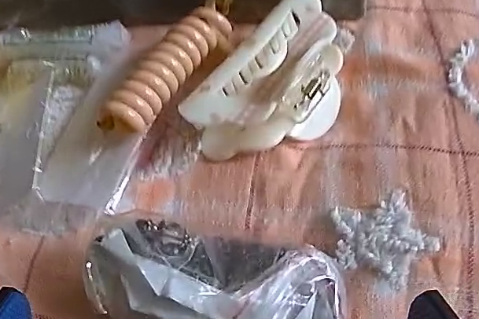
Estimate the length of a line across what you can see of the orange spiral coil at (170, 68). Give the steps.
True size ≈ 1.8 cm
Opposite edges: (150, 49), (185, 82)
Apparent size = √((185 - 150)² + (82 - 49)²) = 48 px
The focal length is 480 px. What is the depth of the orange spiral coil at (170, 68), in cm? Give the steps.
Distance from the camera = focal length · true size / apparent size = 480 · 1.8 / 48 = 18.0 cm
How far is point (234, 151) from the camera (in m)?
0.179
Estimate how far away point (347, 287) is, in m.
0.139
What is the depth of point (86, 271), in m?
0.134
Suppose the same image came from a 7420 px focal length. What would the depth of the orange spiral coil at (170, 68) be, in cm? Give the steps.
Distance from the camera = focal length · true size / apparent size = 7420 · 1.8 / 48 = 278.2 cm
